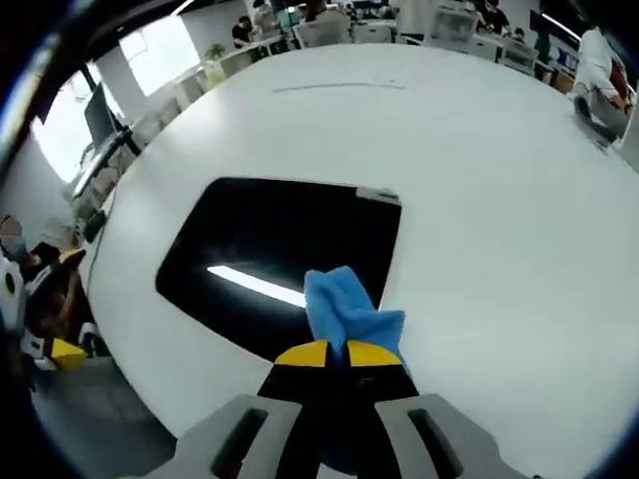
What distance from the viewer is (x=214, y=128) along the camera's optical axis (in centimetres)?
38.2

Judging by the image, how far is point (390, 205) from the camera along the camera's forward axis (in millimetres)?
177

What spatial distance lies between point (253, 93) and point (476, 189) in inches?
20.93

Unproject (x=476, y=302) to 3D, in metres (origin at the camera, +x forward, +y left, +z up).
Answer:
(0.126, -0.114, -0.046)

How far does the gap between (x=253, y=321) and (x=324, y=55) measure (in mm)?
809

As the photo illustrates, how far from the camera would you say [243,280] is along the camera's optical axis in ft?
0.566

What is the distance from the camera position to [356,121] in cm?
26.9

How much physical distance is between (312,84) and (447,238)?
1.407ft

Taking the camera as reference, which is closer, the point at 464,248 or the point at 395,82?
the point at 464,248

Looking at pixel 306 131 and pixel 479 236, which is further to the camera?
pixel 306 131

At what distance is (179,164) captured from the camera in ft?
1.108

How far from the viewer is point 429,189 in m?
0.186

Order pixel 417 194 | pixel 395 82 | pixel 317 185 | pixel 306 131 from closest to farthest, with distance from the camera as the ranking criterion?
pixel 417 194 → pixel 317 185 → pixel 306 131 → pixel 395 82

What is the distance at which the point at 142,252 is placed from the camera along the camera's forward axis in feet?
0.781

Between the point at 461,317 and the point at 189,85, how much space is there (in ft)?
17.127

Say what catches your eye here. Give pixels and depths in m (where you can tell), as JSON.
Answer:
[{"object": "blue cleaning cloth", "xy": [344, 309], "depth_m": 0.117}, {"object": "white table", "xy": [483, 175], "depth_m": 0.181}, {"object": "dark rectangular mirror", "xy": [284, 258]}]

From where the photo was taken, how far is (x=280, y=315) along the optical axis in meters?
0.150

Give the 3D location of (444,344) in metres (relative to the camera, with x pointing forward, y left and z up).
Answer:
(0.119, -0.084, -0.071)
